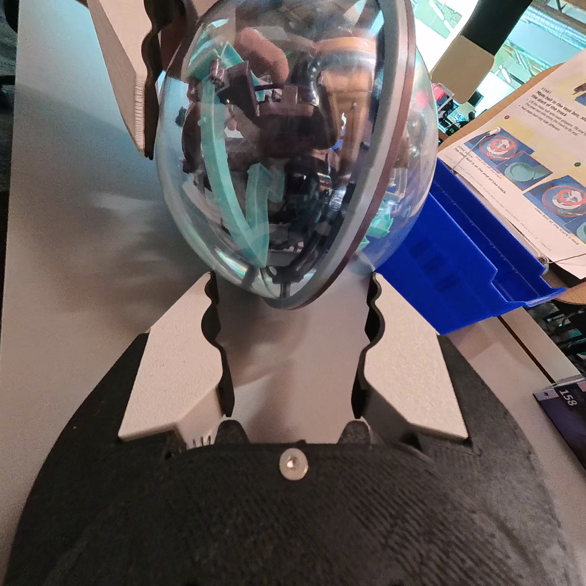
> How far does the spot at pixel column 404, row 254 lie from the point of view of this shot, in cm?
27.3cm
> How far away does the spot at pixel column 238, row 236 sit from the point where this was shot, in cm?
9.8cm
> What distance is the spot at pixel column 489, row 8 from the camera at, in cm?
131.1cm
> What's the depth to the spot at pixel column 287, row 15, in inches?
3.3in
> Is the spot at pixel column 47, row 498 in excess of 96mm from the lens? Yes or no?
no
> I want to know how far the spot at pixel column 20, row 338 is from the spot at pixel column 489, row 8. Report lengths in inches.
89.6in
